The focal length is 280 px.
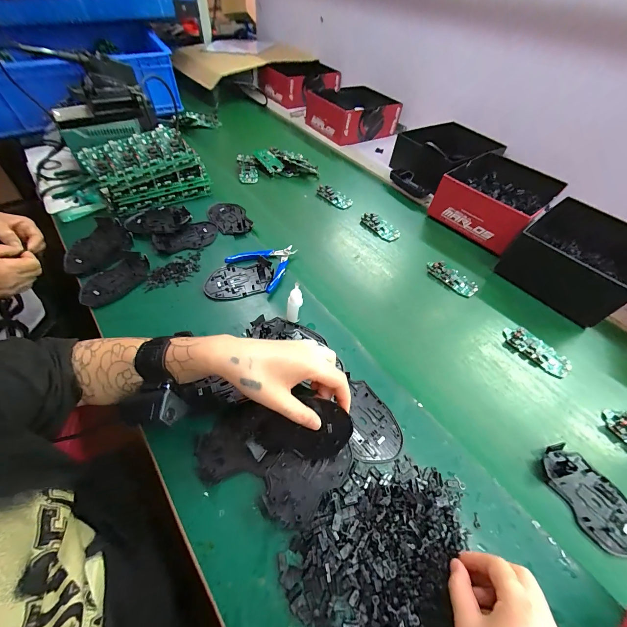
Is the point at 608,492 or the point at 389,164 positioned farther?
the point at 389,164

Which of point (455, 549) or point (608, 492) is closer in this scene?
point (455, 549)

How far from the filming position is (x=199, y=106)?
3.530ft

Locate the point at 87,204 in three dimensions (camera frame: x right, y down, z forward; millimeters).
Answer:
(-456, -221, 574)

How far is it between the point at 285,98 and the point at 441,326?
0.994 meters

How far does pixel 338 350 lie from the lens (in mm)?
420

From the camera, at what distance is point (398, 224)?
0.635m

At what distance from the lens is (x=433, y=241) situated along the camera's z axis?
62.1 cm

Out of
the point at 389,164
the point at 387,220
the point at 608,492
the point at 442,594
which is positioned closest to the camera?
the point at 442,594

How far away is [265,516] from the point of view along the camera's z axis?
298mm

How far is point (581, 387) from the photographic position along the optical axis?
0.422 meters

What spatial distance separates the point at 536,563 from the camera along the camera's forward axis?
0.940 feet

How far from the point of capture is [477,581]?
26.7 cm

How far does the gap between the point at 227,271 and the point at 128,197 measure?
284 mm

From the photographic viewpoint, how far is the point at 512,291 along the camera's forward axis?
0.540m

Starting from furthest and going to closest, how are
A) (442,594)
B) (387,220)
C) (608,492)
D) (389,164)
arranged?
(389,164), (387,220), (608,492), (442,594)

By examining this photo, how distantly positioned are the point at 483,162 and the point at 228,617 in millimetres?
924

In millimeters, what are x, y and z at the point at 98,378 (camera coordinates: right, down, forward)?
(-233, 71, 306)

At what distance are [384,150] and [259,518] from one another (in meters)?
0.953

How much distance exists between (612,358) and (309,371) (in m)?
0.530

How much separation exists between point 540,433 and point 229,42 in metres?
1.563

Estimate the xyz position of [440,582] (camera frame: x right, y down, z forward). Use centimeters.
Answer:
(12.0, 25.4, 26.8)

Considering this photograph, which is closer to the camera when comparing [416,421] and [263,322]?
[416,421]
